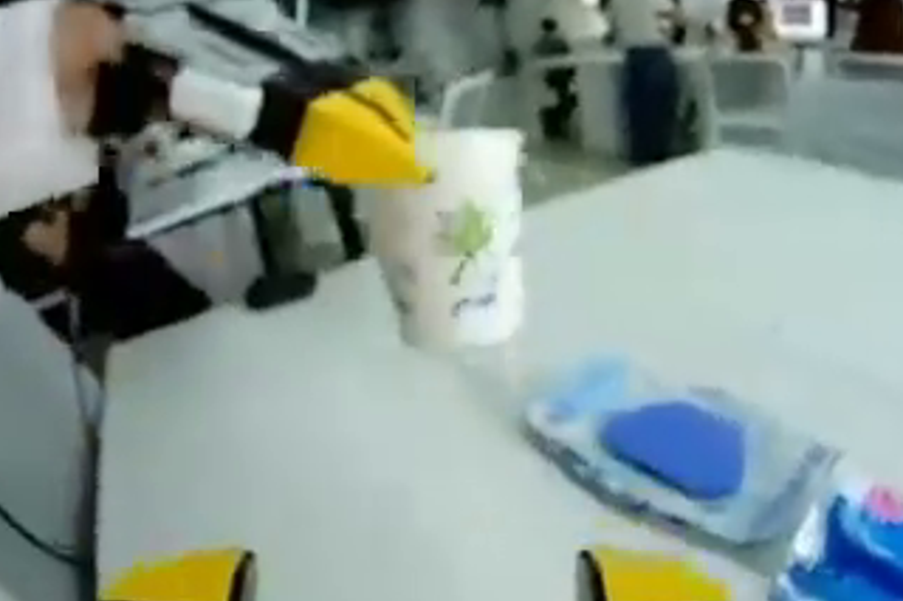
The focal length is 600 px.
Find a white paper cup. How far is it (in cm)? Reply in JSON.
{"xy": [447, 232], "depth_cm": 21.7}
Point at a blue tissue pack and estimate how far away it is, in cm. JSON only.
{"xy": [673, 455], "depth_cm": 34.2}
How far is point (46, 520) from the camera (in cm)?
36.3
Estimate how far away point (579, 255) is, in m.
0.709
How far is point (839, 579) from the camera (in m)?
0.216
